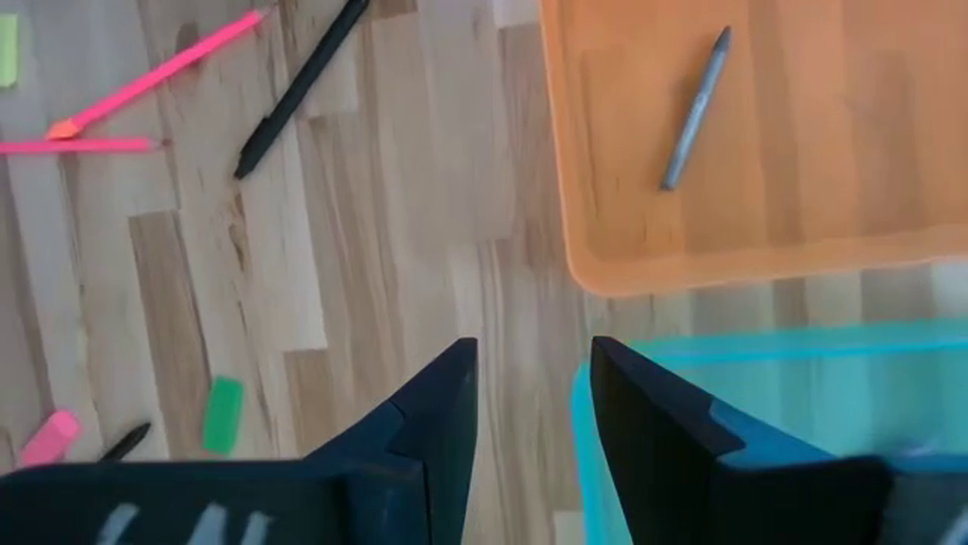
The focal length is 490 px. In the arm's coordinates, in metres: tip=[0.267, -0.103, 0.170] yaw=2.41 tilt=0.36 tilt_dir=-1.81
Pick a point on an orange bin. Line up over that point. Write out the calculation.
Orange bin: at (822, 189)
Going straight down, the gripper lands at: (566, 292)
Error right in the image ~ 0.135 m
Error up in the image ~ 0.057 m
Image right, in the arm's axes = (cos(yaw), sin(yaw)) = (cos(2.41), sin(2.41)) = (-0.744, 0.668)
Image up, in the arm's axes = (-sin(yaw), cos(yaw)) = (-0.668, -0.744)
Move = error right * image right + error up * image up = 0.135 * (-0.744, 0.668) + 0.057 * (-0.668, -0.744) = (-0.139, 0.048) m
New position = tip + move = (0.267, -0.103) + (-0.139, 0.048) = (0.128, -0.055) m
Distance to move = sqrt((-0.139)**2 + 0.048**2) = 0.147 m
Already lined up (within 0.02 m)? 0.147 >= 0.02, so no
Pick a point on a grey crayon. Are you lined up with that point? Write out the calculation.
Grey crayon: at (717, 59)
Going straight down, the gripper lands at: (566, 292)
Error right in the image ~ 0.078 m
Error up in the image ~ 0.125 m
Image right, in the arm's axes = (cos(yaw), sin(yaw)) = (cos(2.41), sin(2.41)) = (-0.744, 0.668)
Image up, in the arm's axes = (-sin(yaw), cos(yaw)) = (-0.668, -0.744)
Move = error right * image right + error up * image up = 0.078 * (-0.744, 0.668) + 0.125 * (-0.668, -0.744) = (-0.142, -0.041) m
New position = tip + move = (0.267, -0.103) + (-0.142, -0.041) = (0.125, -0.144) m
Distance to move = sqrt((-0.142)**2 + (-0.041)**2) = 0.148 m
Lined up (within 0.02 m)? 0.148 >= 0.02, so no
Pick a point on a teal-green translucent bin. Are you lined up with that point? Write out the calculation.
Teal-green translucent bin: at (858, 388)
Going straight down, the gripper lands at: (566, 292)
Error right in the image ~ 0.159 m
Error up in the image ~ -0.051 m
Image right, in the arm's axes = (cos(yaw), sin(yaw)) = (cos(2.41), sin(2.41)) = (-0.744, 0.668)
Image up, in the arm's axes = (-sin(yaw), cos(yaw)) = (-0.668, -0.744)
Move = error right * image right + error up * image up = 0.159 * (-0.744, 0.668) + (-0.051) * (-0.668, -0.744) = (-0.084, 0.144) m
New position = tip + move = (0.267, -0.103) + (-0.084, 0.144) = (0.183, 0.041) m
Distance to move = sqrt((-0.084)**2 + 0.144**2) = 0.167 m
Lined up (within 0.02 m)? 0.167 >= 0.02, so no
